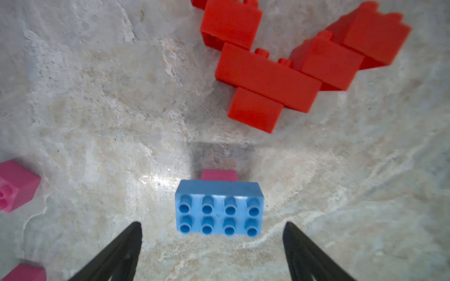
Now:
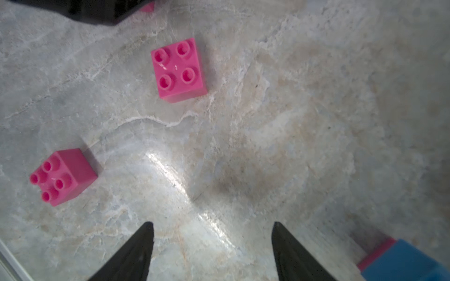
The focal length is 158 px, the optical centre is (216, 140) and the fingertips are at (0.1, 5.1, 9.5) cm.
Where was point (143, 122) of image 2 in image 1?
[31, 222]
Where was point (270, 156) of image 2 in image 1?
[105, 182]
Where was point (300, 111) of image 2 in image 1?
[92, 144]
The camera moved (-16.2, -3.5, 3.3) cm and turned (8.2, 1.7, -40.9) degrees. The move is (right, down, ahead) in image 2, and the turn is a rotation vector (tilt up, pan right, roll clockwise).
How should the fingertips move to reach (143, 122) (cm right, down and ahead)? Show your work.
Same point in image 1: (31, 222)
Lens distortion: small
Without the rotation = (31, 222) rotated by (-8.2, -1.7, 40.9) degrees = (-2, 97)
Parallax in x = -2 − 143 = -145 px
Pixels from centre = -2 − 216 = -218 px
Depth = (focal length × move right − pixels from centre × move ahead) / parallax = (158 × (-16.2) − (-218) × 3.3) / (-145) = (-2559.6 − (-719.4)) / (-145) = -1840.2 / (-145) = 12.7 cm
Right of the camera = (x − centre x) × depth / focal length = (143 − 216) × 12.7 / 158 = -5.9 cm
Down from the camera = (y − centre y) × depth / focal length = (122 − 140) × 12.7 / 158 = -1.4 cm
From the fingertips = (right, down, depth) − fingertips = (-5.9, -1.4, 12.7) − (0.1, 5.1, 9.5) = (-6.0, -6.5, 3.2) cm
Between the fingers? no
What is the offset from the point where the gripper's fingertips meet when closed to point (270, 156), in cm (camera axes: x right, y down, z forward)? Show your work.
Same point in image 1: (105, 182)
Lens distortion: small
Without the rotation = (105, 182) rotated by (-8.2, -1.7, 40.9) degrees = (89, 117)
Parallax in x = 89 − 270 = -181 px
Pixels from centre = 89 − 216 = -127 px
Depth = (focal length × move right − pixels from centre × move ahead) / parallax = (158 × (-16.2) − (-127) × 3.3) / (-181) = (-2559.6 − (-419.1)) / (-181) = -2140.5 / (-181) = 11.8 cm
Right of the camera = (x − centre x) × depth / focal length = (270 − 216) × 11.8 / 158 = 4.0 cm
Down from the camera = (y − centre y) × depth / focal length = (156 − 140) × 11.8 / 158 = 1.2 cm
From the fingertips = (right, down, depth) − fingertips = (4.0, 1.2, 11.8) − (0.1, 5.1, 9.5) = (3.9, -3.9, 2.3) cm
Between the fingers? no
